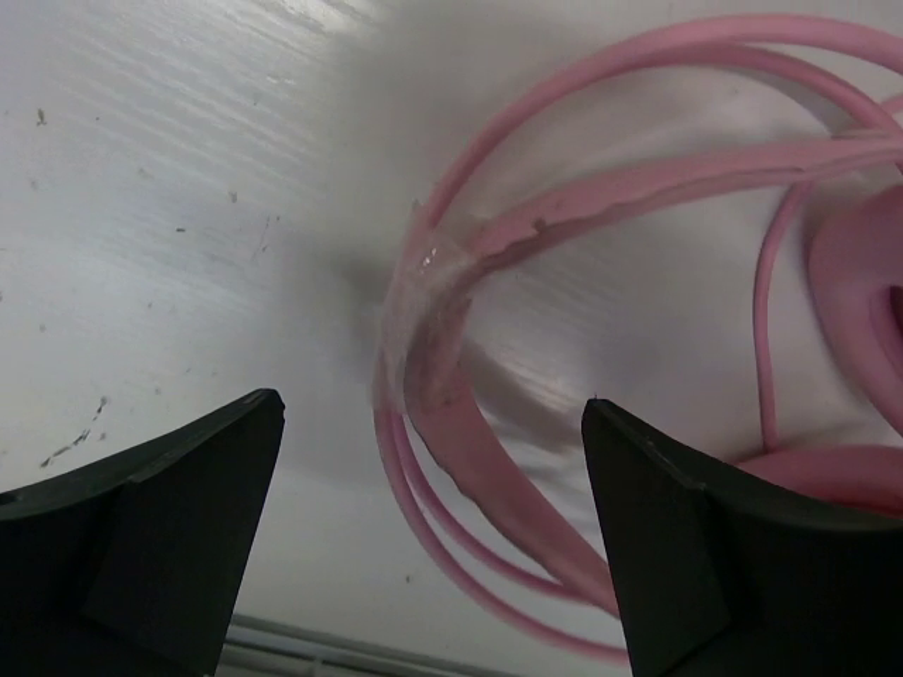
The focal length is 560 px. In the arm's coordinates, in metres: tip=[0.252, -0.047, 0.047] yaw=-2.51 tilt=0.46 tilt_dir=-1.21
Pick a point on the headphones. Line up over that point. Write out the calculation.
Headphones: pixel (421, 387)
Where the gripper would land: (422, 368)
Error right in the image ≈ -0.001 m
Error up in the image ≈ -0.005 m
Image right, in the arm's axes = (cos(yaw), sin(yaw)) = (cos(-2.51), sin(-2.51)) = (-0.807, -0.590)
Image up, in the arm's axes = (-sin(yaw), cos(yaw)) = (0.590, -0.807)
Move = error right × image right + error up × image up = -0.001 × (-0.807, -0.590) + (-0.005) × (0.590, -0.807) = (-0.002, 0.005) m
Goal = tip + move = (0.252, -0.047) + (-0.002, 0.005) = (0.250, -0.042) m
Distance to move = √((-0.002)² + 0.005²) = 0.005 m
Lined up to begin with (within 0.02 m)? 0.005 < 0.02, so yes
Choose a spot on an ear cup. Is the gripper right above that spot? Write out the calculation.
Ear cup: pixel (857, 250)
Where the gripper would land: (422, 368)
Error right in the image ≈ 0.128 m
Error up in the image ≈ 0.036 m
Image right, in the arm's axes = (cos(yaw), sin(yaw)) = (cos(-2.51), sin(-2.51)) = (-0.807, -0.590)
Image up, in the arm's axes = (-sin(yaw), cos(yaw)) = (0.590, -0.807)
Move = error right × image right + error up × image up = 0.128 × (-0.807, -0.590) + 0.036 × (0.590, -0.807) = (-0.082, -0.105) m
Goal = tip + move = (0.252, -0.047) + (-0.082, -0.105) = (0.170, -0.152) m
Distance to move = √((-0.082)² + (-0.105)²) = 0.133 m
Lined up (within 0.02 m)? 0.133 ≥ 0.02, so no
